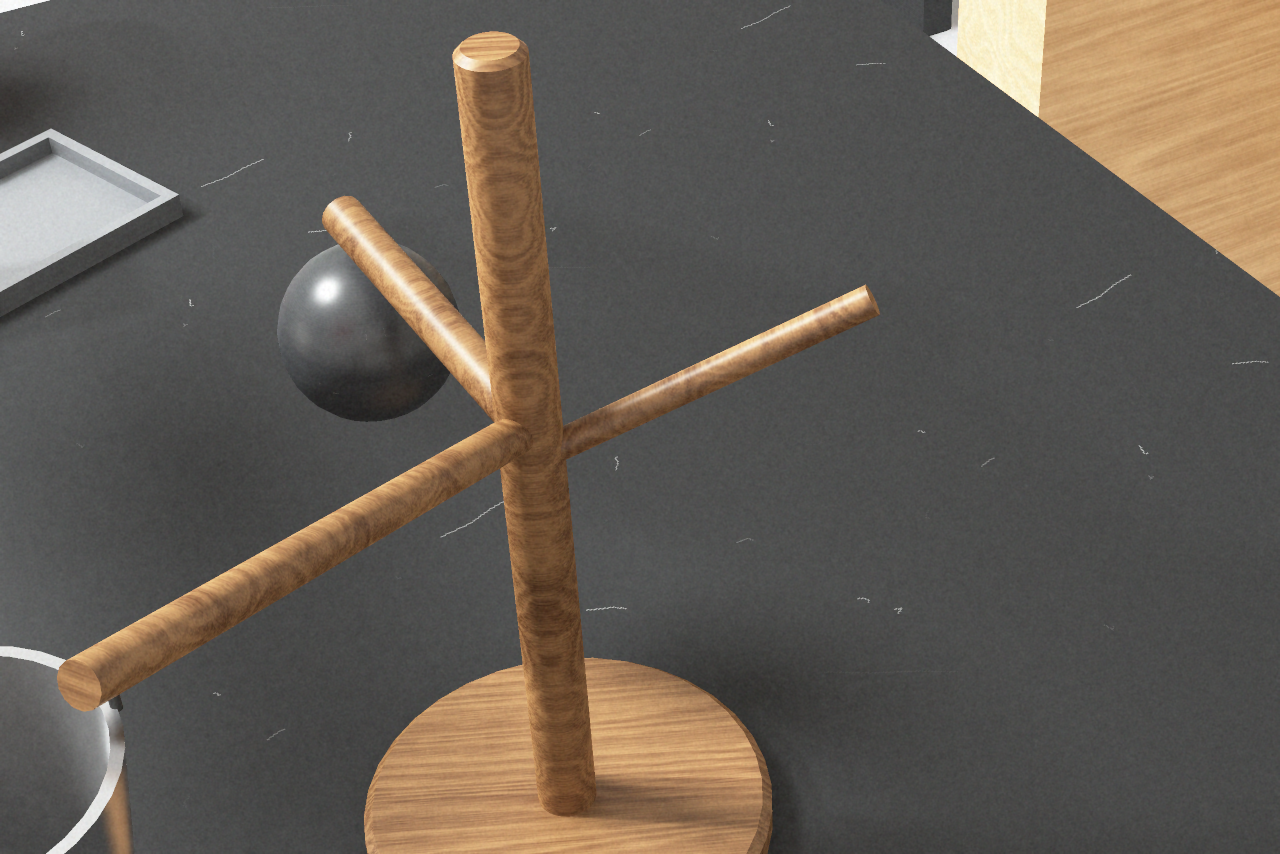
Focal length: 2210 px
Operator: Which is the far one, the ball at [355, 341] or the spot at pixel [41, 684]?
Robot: The ball at [355, 341]
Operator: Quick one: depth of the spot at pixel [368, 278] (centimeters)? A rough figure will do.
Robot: 65 centimeters
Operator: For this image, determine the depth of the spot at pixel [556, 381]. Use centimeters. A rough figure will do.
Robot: 59 centimeters
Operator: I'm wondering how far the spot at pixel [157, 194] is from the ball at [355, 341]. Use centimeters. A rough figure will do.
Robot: 37 centimeters
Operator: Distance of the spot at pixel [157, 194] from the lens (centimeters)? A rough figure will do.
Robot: 100 centimeters
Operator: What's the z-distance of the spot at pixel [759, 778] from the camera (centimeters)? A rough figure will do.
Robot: 70 centimeters
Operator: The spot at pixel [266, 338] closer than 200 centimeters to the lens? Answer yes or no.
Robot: Yes
